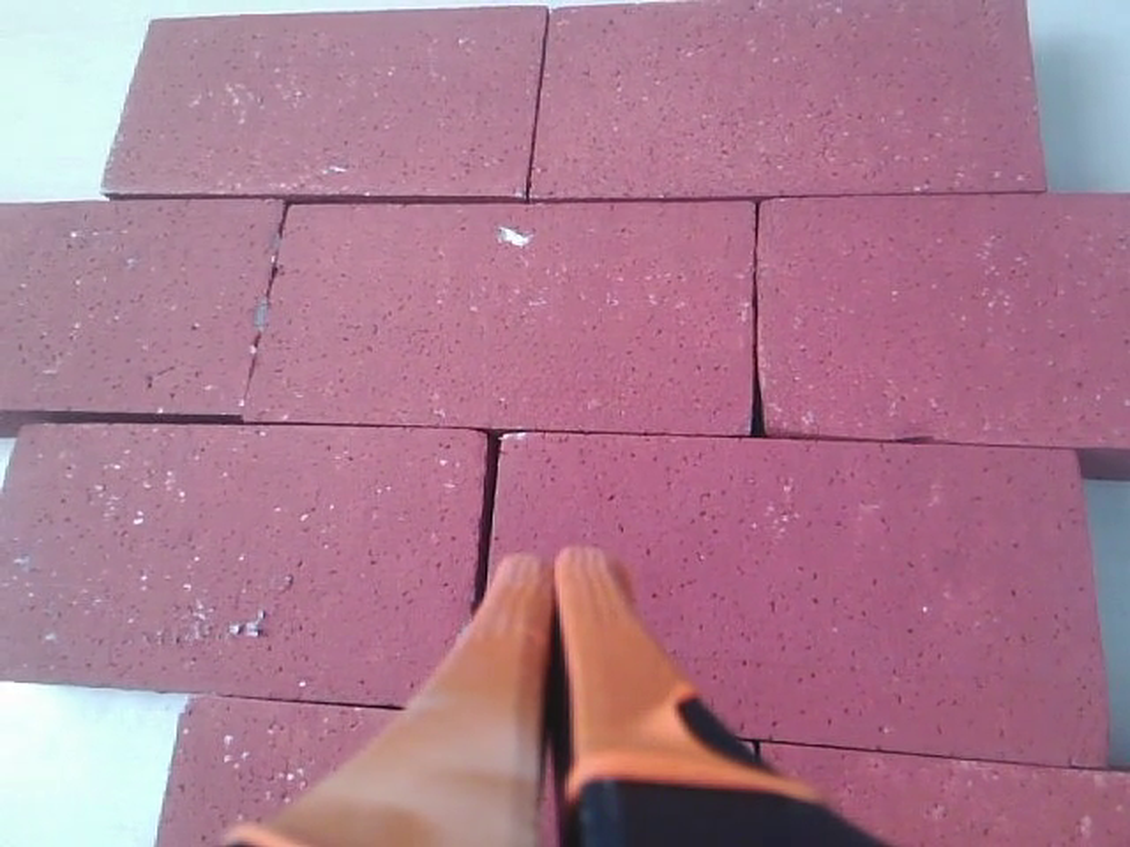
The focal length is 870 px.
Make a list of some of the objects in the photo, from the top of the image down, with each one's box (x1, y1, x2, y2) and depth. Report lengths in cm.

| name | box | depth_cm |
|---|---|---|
| red brick | [531, 0, 1045, 198] | 43.3 |
| red brick | [104, 9, 546, 198] | 46.7 |
| red brick | [757, 194, 1130, 450] | 37.7 |
| red brick | [0, 201, 282, 415] | 45.0 |
| red brick | [249, 203, 754, 434] | 40.6 |
| red brick | [0, 425, 486, 704] | 38.6 |
| red brick | [493, 436, 1107, 764] | 34.7 |
| red brick | [157, 697, 396, 847] | 36.2 |
| red brick | [763, 745, 1130, 847] | 32.2 |

